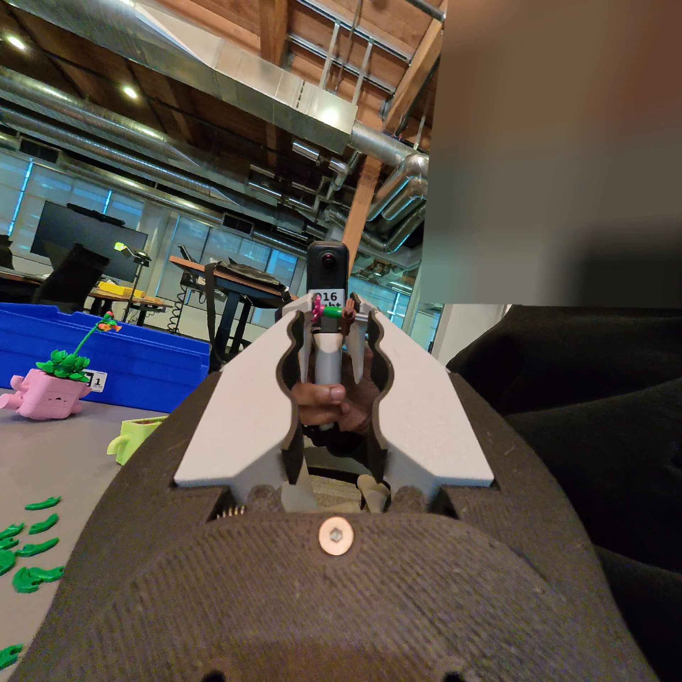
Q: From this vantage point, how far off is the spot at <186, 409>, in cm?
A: About 7.9 cm from the camera.
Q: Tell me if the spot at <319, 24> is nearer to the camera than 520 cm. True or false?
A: True
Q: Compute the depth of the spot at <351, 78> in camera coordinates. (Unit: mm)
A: About 2846 mm.
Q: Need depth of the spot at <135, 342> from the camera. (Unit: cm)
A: That's 42.1 cm.
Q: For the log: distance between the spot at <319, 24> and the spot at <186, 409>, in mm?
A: It comes to 3625 mm.
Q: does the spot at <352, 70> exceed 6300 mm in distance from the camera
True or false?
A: False
